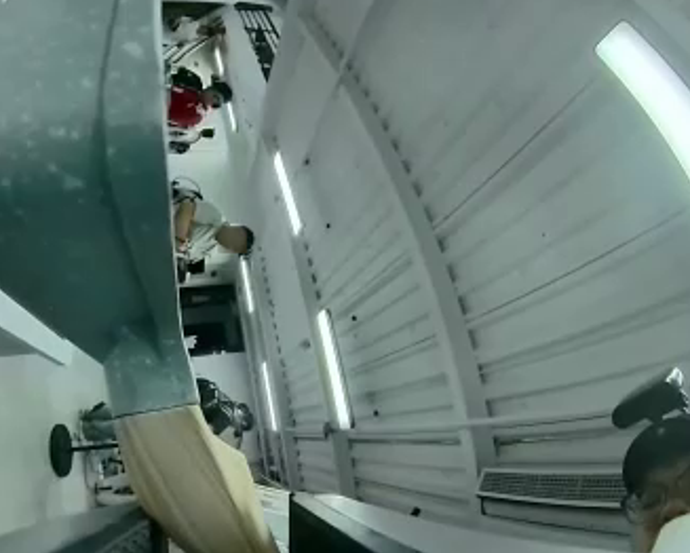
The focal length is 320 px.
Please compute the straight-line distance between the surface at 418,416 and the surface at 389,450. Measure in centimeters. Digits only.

63.2

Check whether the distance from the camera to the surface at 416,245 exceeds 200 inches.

No.

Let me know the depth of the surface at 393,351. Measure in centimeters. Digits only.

301.8

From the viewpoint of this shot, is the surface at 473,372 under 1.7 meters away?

No.

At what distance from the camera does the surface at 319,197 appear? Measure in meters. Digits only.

4.114

